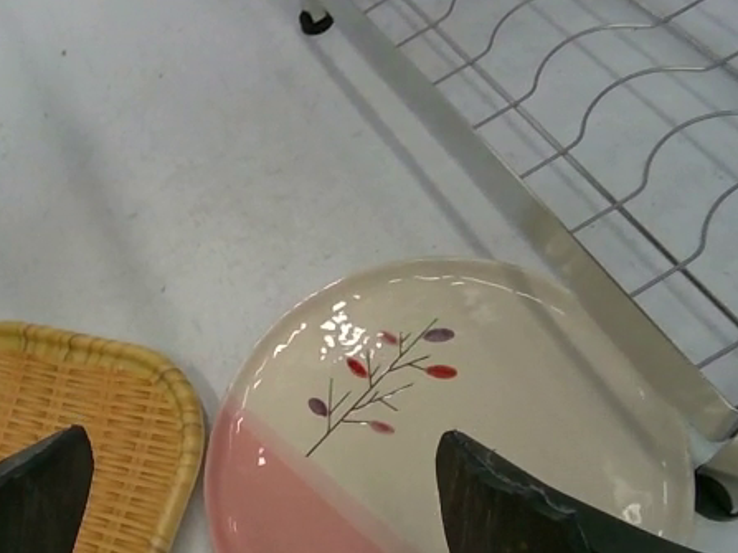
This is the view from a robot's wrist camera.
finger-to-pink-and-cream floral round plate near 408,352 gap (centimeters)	18.3
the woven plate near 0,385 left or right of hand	left
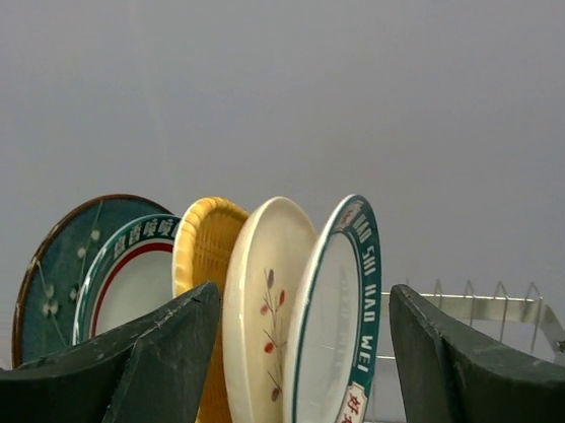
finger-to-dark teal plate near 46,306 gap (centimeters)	16.7
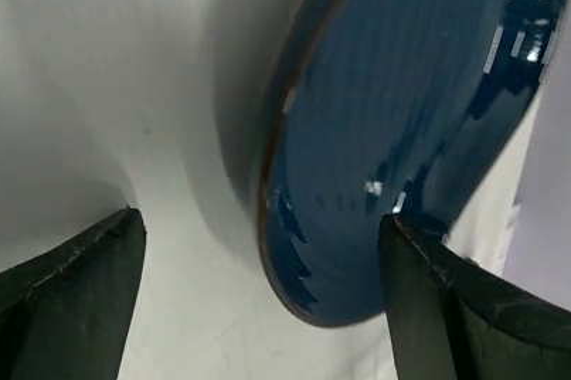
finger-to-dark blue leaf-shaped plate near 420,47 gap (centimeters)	8.2
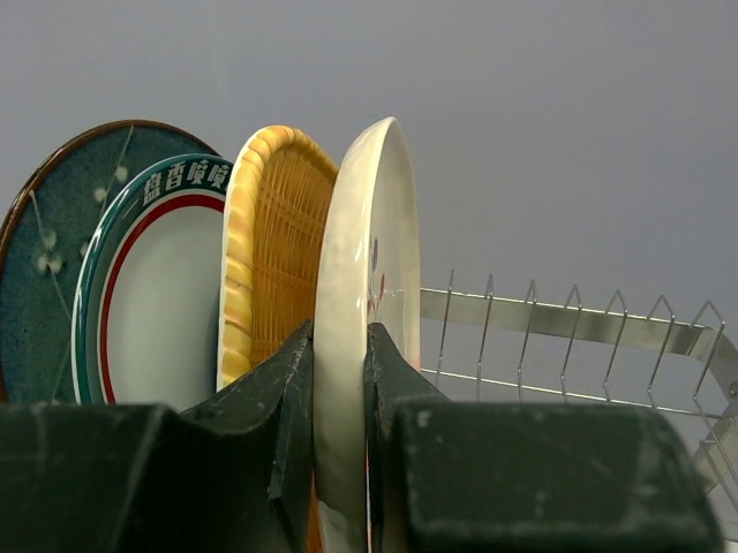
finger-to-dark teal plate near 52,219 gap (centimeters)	13.1
